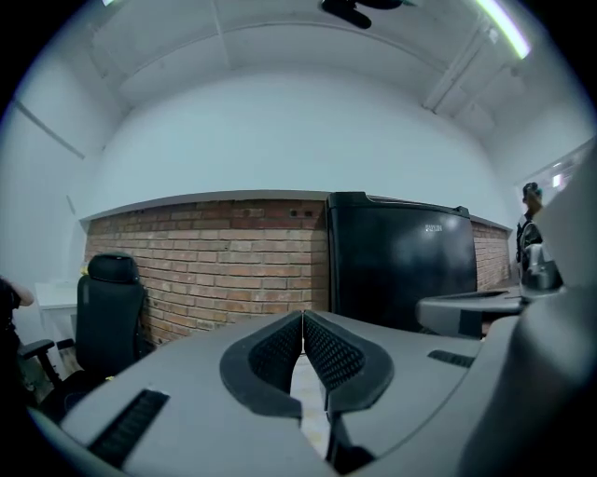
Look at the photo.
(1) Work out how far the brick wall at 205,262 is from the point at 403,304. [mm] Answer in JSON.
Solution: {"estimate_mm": 808}
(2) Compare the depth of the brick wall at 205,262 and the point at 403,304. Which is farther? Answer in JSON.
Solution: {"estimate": "brick wall at 205,262"}
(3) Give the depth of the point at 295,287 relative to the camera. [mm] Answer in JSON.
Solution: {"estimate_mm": 655}
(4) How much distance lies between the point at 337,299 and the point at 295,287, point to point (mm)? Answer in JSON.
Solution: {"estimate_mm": 469}
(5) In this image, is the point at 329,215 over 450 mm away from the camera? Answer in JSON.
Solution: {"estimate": false}
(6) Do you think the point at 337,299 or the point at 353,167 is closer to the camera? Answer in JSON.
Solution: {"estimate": "point at 337,299"}
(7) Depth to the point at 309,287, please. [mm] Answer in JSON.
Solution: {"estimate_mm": 656}
